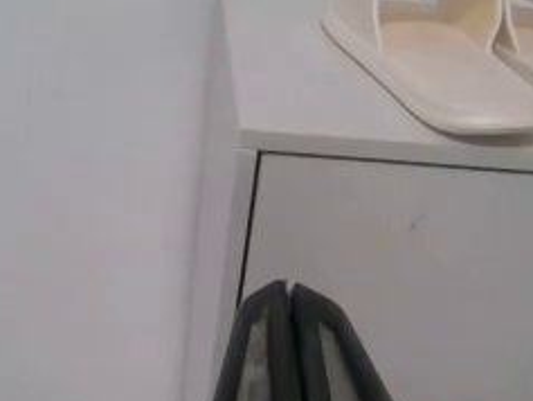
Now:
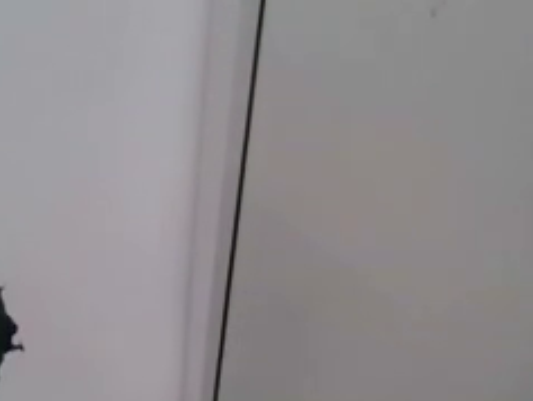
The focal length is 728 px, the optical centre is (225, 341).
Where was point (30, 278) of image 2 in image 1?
[28, 372]
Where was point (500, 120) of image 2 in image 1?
[477, 313]
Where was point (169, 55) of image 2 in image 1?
[164, 176]
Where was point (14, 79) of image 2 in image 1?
[12, 198]
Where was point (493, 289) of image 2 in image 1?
out of view
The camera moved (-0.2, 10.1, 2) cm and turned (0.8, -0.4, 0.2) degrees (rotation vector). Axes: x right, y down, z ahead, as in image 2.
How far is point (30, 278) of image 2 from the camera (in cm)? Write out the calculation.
Same point in image 1: (28, 372)
Lens distortion: small
Without the rotation = (28, 372) rotated by (-0.8, 0.4, -0.2) degrees = (33, 383)
Parallax in y = 383 − 278 = 105 px
Pixels from centre = 383 − 341 = 42 px
Depth = (focal length × move down − pixels from centre × move ahead) ÷ parallax = (728 × 10.1 − 42 × 2) ÷ 105 = (7352.8 − 84) ÷ 105 = 7268.8 ÷ 105 = 69.2 cm
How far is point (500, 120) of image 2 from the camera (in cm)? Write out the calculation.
Same point in image 1: (477, 313)
Lens distortion: small
Without the rotation = (477, 313) rotated by (-0.8, 0.4, -0.2) degrees = (483, 322)
Parallax in y = 322 − 120 = 202 px
Pixels from centre = 322 − 341 = -19 px
Depth = (focal length × move down − pixels from centre × move ahead) ÷ parallax = (728 × 10.1 − (-19) × 2) ÷ 202 = (7352.8 − (-38)) ÷ 202 = 7390.8 ÷ 202 = 36.6 cm
